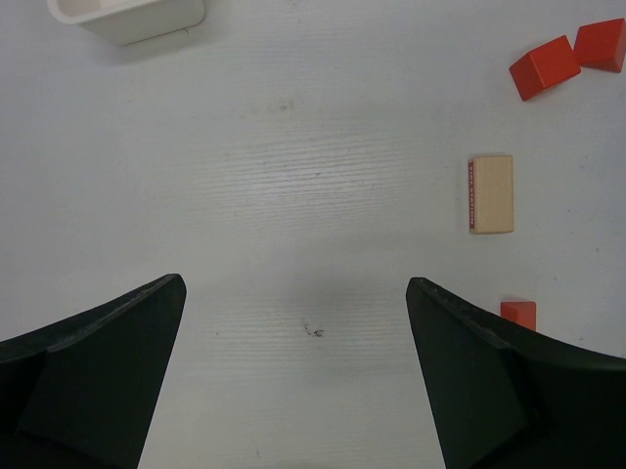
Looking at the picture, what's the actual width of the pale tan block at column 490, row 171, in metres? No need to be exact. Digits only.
0.03
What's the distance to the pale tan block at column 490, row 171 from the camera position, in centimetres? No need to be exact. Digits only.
29
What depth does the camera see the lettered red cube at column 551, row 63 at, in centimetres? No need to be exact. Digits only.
26
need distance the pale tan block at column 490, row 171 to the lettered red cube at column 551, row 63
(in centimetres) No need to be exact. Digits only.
8
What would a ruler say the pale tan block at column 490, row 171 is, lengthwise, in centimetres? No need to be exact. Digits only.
6
